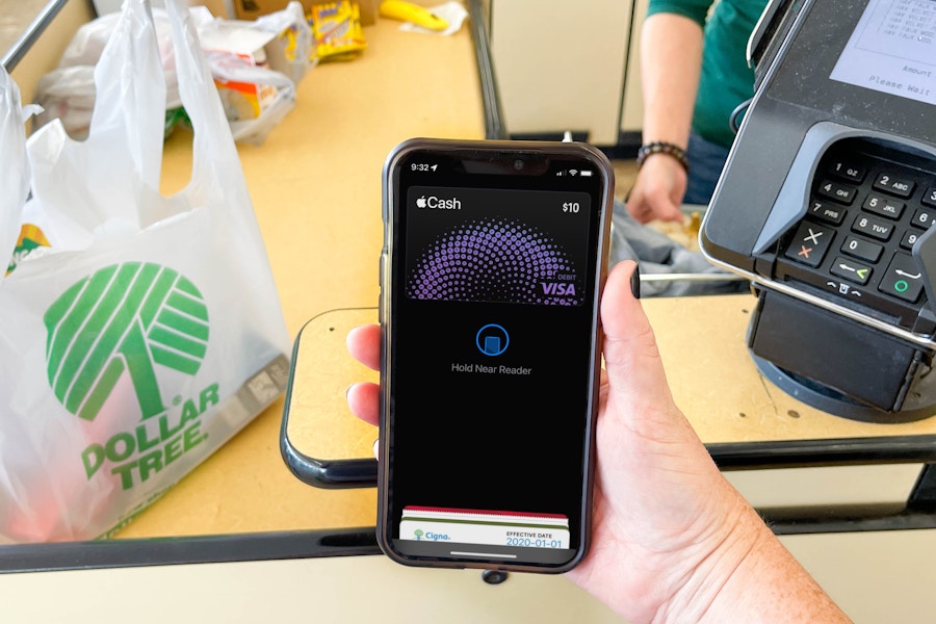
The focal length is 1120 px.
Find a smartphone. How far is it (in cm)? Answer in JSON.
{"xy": [490, 352], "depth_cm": 39.3}
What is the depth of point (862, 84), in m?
0.376
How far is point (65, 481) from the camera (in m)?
0.437
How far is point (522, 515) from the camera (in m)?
0.395
